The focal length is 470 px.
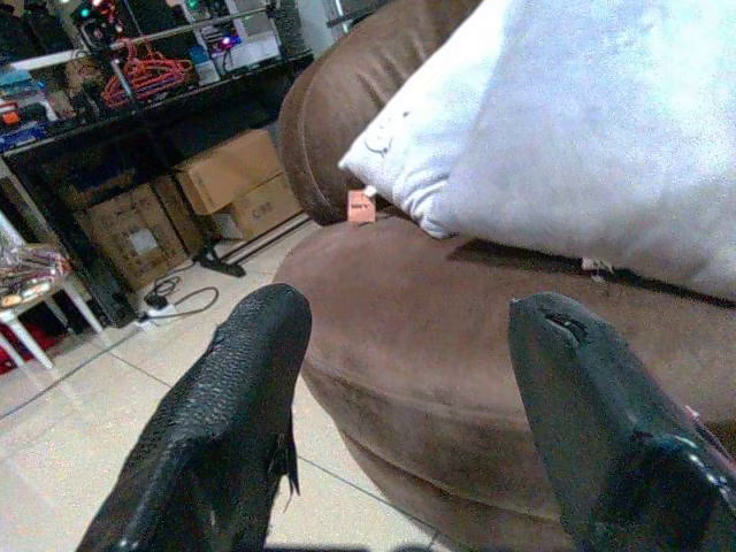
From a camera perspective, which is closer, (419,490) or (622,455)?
(622,455)

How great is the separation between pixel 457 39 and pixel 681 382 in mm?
531

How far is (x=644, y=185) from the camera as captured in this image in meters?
0.369

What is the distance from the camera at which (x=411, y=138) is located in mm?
625

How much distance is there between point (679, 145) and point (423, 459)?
1.264ft

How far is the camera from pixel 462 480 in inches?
19.68

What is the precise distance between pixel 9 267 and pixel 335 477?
1379mm

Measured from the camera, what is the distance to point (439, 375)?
17.25 inches

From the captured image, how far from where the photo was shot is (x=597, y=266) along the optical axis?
42.5 cm

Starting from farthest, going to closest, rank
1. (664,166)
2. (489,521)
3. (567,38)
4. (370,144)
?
(370,144) → (489,521) → (567,38) → (664,166)

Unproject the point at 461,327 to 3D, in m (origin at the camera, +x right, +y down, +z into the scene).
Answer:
(0.086, 0.051, 0.453)

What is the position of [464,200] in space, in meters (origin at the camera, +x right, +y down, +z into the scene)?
(0.091, -0.074, 0.469)

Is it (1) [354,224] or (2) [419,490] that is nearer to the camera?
(2) [419,490]

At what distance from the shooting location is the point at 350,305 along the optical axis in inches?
21.88

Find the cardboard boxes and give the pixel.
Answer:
(230, 173)

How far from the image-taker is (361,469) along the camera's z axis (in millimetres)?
846

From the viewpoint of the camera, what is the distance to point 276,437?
7.7cm

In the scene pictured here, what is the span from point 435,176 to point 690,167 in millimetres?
287
